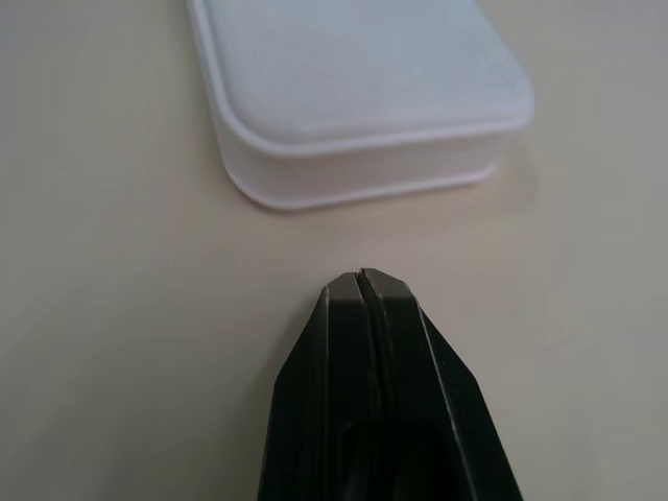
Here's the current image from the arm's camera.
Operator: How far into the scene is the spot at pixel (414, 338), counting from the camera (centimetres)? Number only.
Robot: 6.5
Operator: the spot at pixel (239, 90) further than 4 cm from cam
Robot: Yes.
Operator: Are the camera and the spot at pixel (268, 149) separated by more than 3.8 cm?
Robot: Yes.
